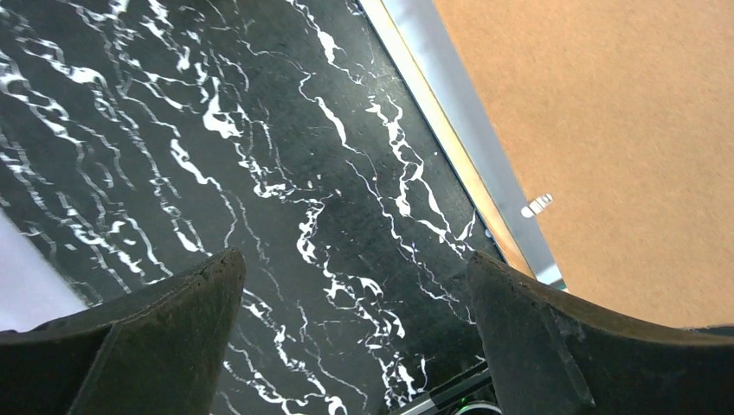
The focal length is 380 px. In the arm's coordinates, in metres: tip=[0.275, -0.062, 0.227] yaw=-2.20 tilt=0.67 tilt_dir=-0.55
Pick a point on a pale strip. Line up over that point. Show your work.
Pale strip: at (472, 130)
Spot straight below the gripper: (371, 183)
Gap right in the picture ≈ 0.089 m
Gap up in the picture ≈ 0.051 m
Picture right, in the arm's axes = (cos(yaw), sin(yaw)) = (cos(-2.20), sin(-2.20)) = (-0.589, -0.808)
Picture up, in the arm's axes = (-sin(yaw), cos(yaw)) = (0.808, -0.589)
Move = gap right × picture right + gap up × picture up = 0.089 × (-0.589, -0.808) + 0.051 × (0.808, -0.589) = (-0.011, -0.102) m
Goal = tip + move = (0.275, -0.062) + (-0.011, -0.102) = (0.264, -0.164) m
Distance to move = √((-0.011)² + (-0.102)²) = 0.103 m
Lined up to begin with (within 0.02 m)? 0.103 ≥ 0.02, so no
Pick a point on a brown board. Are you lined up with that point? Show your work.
Brown board: at (606, 130)
Spot straight below the gripper: (371, 183)
Gap right in the picture ≈ 0.141 m
Gap up in the picture ≈ 0.051 m
Picture right, in the arm's axes = (cos(yaw), sin(yaw)) = (cos(-2.20), sin(-2.20)) = (-0.589, -0.808)
Picture up, in the arm's axes = (-sin(yaw), cos(yaw)) = (0.808, -0.589)
Move = gap right × picture right + gap up × picture up = 0.141 × (-0.589, -0.808) + 0.051 × (0.808, -0.589) = (-0.042, -0.144) m
Goal = tip + move = (0.275, -0.062) + (-0.042, -0.144) = (0.233, -0.206) m
Distance to move = √((-0.042)² + (-0.144)²) = 0.150 m
Lined up (within 0.02 m)? 0.150 ≥ 0.02, so no
